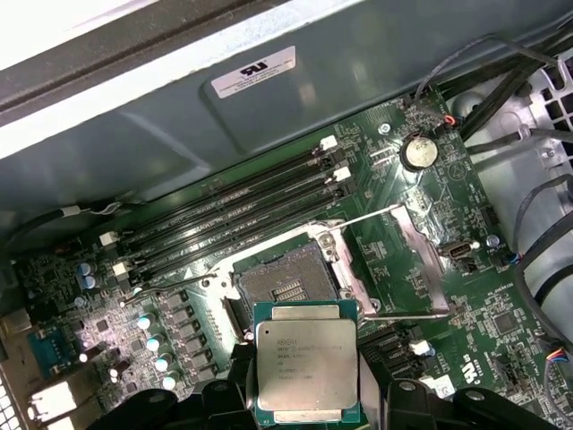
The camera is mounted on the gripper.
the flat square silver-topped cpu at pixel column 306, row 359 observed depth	0.148 meters
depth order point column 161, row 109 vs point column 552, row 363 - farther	Point column 552, row 363
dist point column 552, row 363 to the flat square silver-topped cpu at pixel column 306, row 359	0.184 meters
